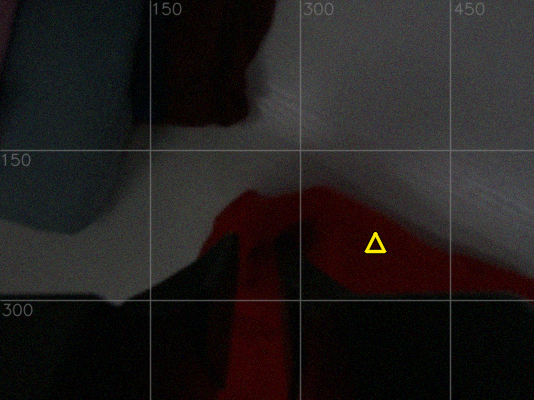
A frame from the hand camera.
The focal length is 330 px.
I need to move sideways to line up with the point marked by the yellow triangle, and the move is 0.06 metres to the right.
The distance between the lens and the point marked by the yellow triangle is 0.18 metres.
